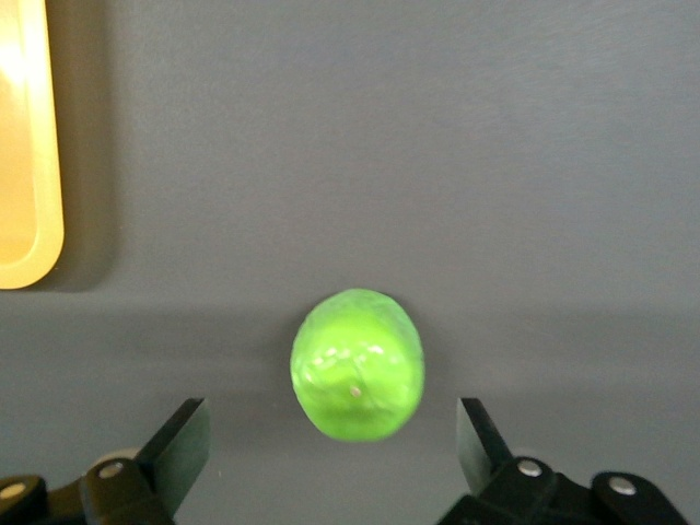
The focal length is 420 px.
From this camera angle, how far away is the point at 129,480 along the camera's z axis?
10.3 centimetres

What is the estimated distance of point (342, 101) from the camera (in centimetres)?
24.6

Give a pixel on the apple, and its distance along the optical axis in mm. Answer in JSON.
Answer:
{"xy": [358, 364], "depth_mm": 205}

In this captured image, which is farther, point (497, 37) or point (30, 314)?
point (30, 314)

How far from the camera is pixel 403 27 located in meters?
0.24

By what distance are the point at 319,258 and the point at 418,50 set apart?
0.438 ft

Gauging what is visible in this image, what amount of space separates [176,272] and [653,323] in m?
0.30

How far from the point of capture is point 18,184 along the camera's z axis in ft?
0.84

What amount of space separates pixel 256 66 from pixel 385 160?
9.2cm

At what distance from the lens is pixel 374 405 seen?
8.14 inches

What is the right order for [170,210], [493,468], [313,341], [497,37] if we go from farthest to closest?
1. [170,210]
2. [497,37]
3. [313,341]
4. [493,468]

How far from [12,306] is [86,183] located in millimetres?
98

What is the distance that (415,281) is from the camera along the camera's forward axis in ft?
0.86

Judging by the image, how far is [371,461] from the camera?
0.29 metres

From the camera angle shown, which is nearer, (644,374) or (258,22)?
(258,22)

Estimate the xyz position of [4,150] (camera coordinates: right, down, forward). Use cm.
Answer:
(-21.0, -6.9, 25.3)

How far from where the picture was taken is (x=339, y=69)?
243 mm

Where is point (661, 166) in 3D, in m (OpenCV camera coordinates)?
(0.182, -0.058, 0.248)
